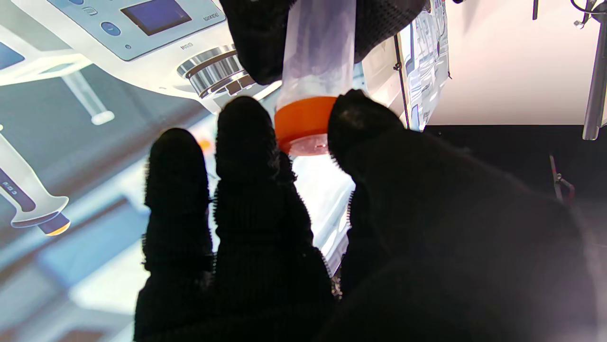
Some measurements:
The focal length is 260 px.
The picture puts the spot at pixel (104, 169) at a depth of 50 centimeters.
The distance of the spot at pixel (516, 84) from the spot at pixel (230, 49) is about 365 centimeters.
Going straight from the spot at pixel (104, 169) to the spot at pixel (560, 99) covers 417 centimeters.
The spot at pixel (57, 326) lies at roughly 45 centimeters from the camera.
